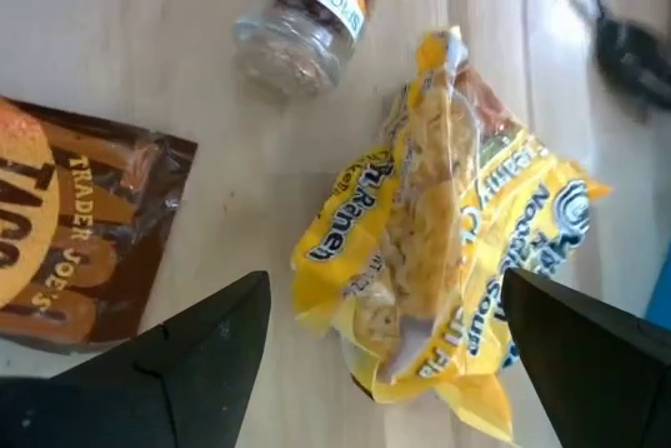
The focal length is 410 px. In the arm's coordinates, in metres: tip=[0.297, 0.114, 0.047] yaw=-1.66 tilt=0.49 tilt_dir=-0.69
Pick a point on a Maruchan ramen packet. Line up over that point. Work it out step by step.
Maruchan ramen packet: at (457, 205)
Where the gripper would land: (372, 285)
Offset right in the picture ≈ 0.026 m
Offset up in the picture ≈ 0.024 m
Picture right, in the arm's axes = (cos(yaw), sin(yaw)) = (cos(-1.66), sin(-1.66)) = (-0.089, -0.996)
Picture up, in the arm's axes = (-sin(yaw), cos(yaw)) = (0.996, -0.089)
Move = offset right · picture right + offset up · picture up = 0.026 · (-0.089, -0.996) + 0.024 · (0.996, -0.089) = (0.022, -0.028) m
Goal = tip + move = (0.297, 0.114) + (0.022, -0.028) = (0.319, 0.086) m
Distance to move = √(0.022² + (-0.028)²) = 0.036 m
Lined up already (within 0.02 m)? 0.036 ≥ 0.02, so no
